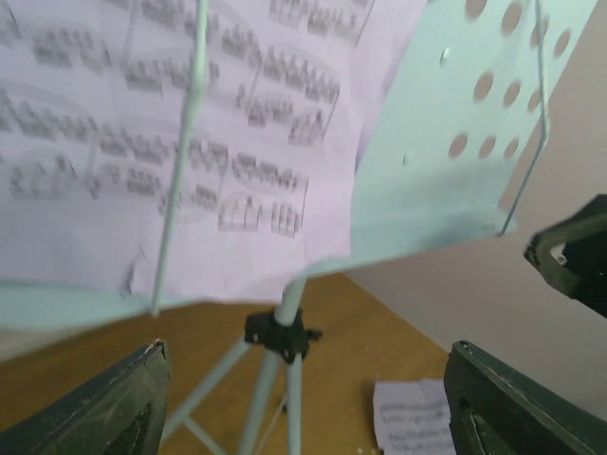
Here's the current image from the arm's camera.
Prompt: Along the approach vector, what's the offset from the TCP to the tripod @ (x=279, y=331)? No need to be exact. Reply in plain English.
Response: Around 19 centimetres to go.

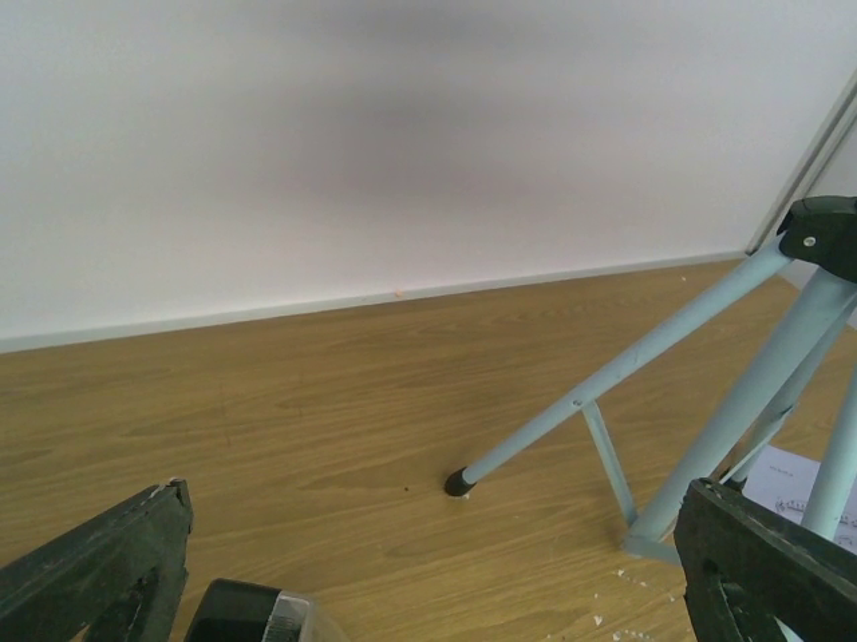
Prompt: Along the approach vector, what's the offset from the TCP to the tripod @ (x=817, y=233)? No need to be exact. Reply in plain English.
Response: Around 15 centimetres to go.

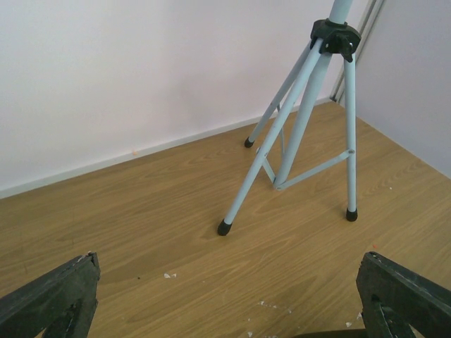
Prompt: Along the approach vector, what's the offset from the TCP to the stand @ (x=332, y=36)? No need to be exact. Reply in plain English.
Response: Around 27 centimetres to go.

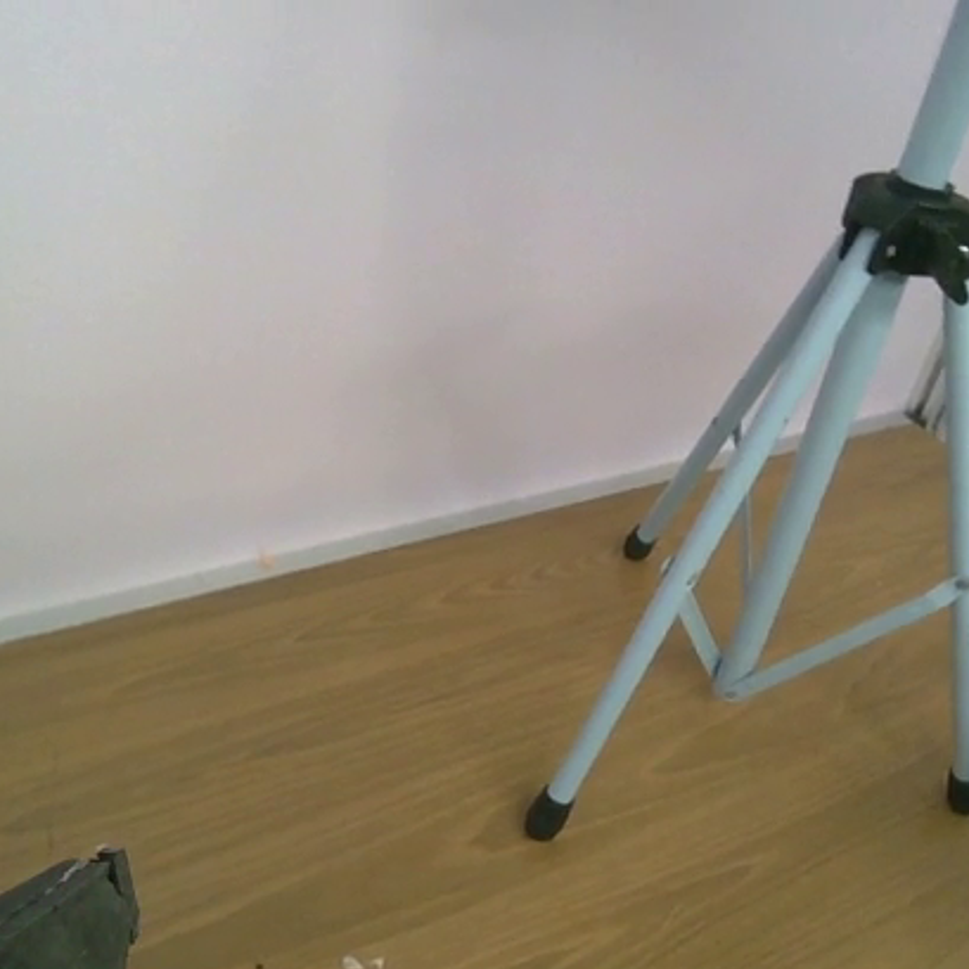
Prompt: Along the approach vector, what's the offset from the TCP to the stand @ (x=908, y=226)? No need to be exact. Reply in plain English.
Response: Around 29 centimetres to go.

